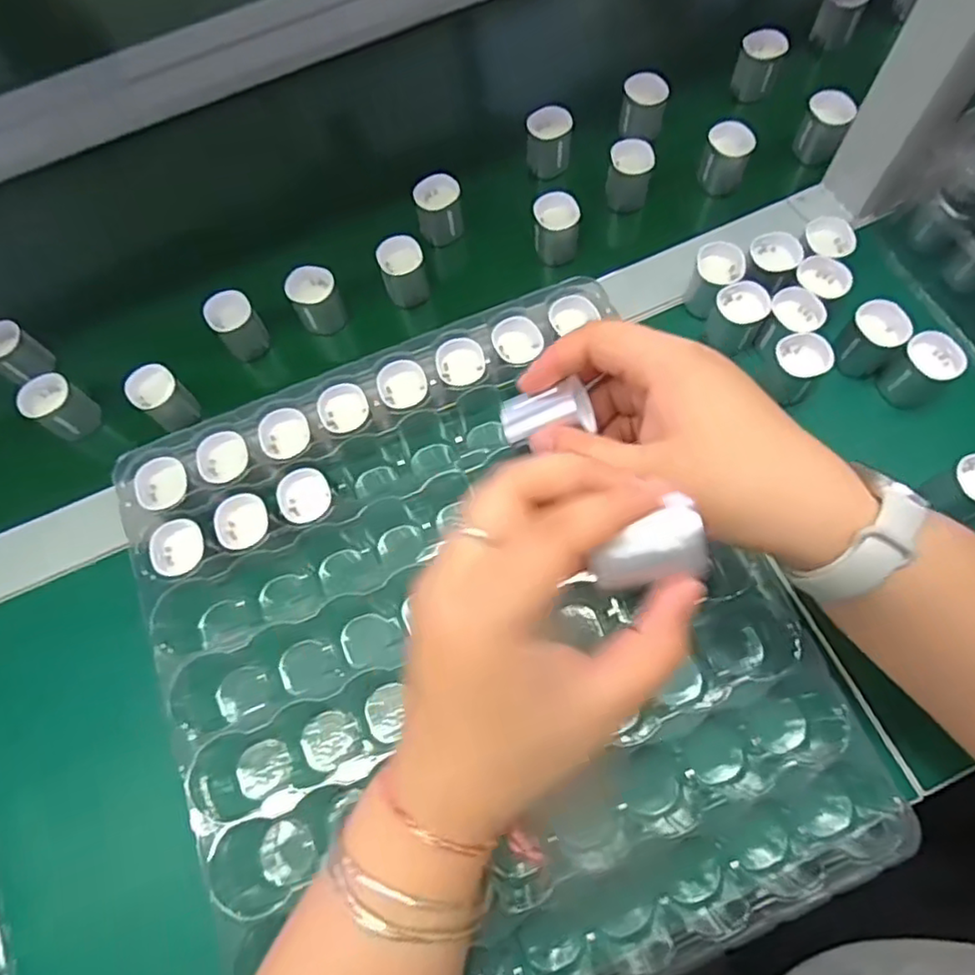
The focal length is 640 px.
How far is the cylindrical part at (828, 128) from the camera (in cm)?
45.0
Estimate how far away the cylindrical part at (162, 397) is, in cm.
40.1
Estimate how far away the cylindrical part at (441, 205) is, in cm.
44.6
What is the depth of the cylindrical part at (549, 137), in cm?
46.2
